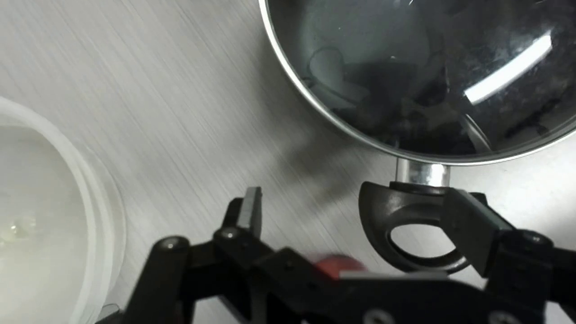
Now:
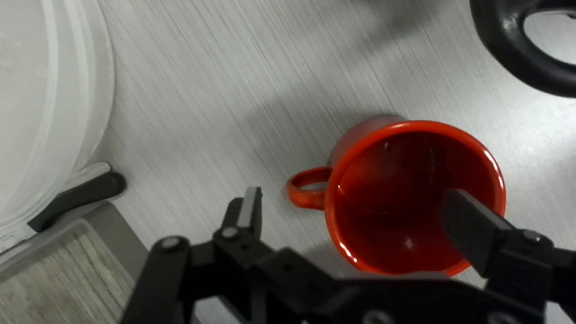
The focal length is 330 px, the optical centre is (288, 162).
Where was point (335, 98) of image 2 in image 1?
[299, 246]
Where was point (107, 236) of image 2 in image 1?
out of view
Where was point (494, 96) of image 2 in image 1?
[413, 240]
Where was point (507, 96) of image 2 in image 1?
[422, 239]
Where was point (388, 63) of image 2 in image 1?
[334, 219]
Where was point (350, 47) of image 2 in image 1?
[306, 210]
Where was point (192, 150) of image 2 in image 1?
hidden
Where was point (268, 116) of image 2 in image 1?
hidden
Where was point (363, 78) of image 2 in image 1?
[318, 231]
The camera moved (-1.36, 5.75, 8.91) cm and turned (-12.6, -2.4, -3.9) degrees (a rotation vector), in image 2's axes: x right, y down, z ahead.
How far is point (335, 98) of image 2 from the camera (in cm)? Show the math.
In image 1: (299, 246)
Lens distortion: small
With the camera's turn undone = (299, 246) rotated by (12.6, 2.4, 3.9) degrees = (309, 173)
Parallax in y = 173 - 98 = 75 px
Pixels from centre = 173 - 162 = 11 px
Depth = (focal length · move down - pixels from centre · move ahead) / parallax = (330 · 5.75 - 11 · 8.91) / 75 = (1897.5 - 98.01) / 75 = 1799.49 / 75 = 24.0 cm
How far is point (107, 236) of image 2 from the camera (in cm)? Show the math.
In image 1: out of view, so can't triangulate
Estimated depth ≈ 26.0 cm
